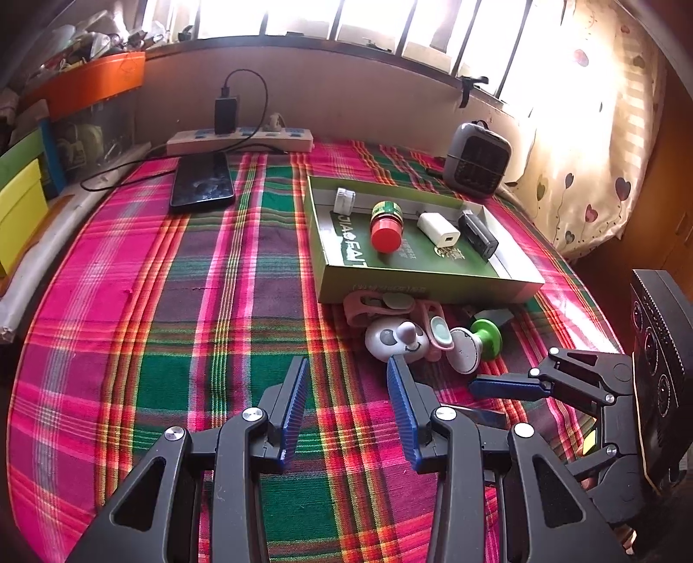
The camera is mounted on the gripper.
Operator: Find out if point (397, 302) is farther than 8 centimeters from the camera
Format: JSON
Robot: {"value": true}
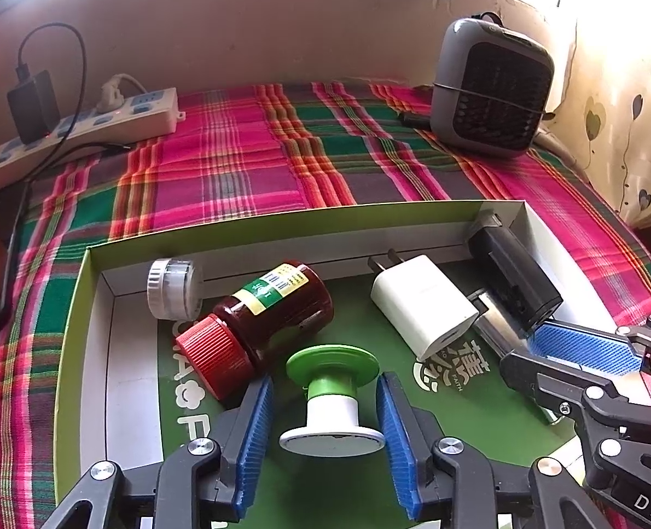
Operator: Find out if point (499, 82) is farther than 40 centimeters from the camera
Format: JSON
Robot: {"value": false}
